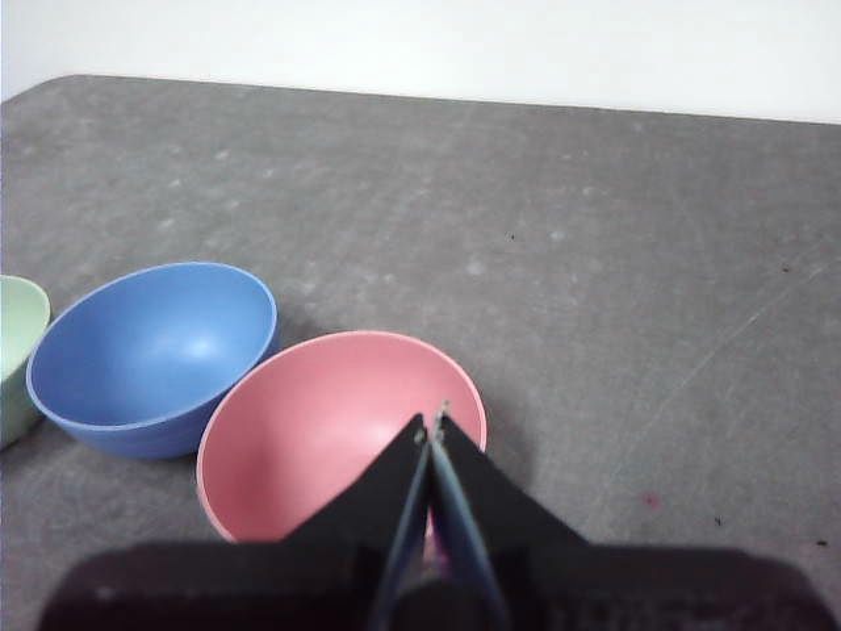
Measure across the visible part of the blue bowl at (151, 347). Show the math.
Real span ≈ 14.7 cm
Edge pixels: (84, 441), (214, 263)
Span in pixels = sqrt((214 - 84)^2 + (441 - 263)^2) = 220 px
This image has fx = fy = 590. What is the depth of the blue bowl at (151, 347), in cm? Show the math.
Distance from the camera = focal length * real span / span in pixels = 590 * 14.7 / 220 = 39.4 cm
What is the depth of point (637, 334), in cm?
44.7
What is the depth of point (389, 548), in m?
0.080
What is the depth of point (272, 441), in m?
0.356
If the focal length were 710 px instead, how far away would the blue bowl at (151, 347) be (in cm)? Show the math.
Distance from the camera = focal length * real span / span in pixels = 710 * 14.7 / 220 = 47.4 cm
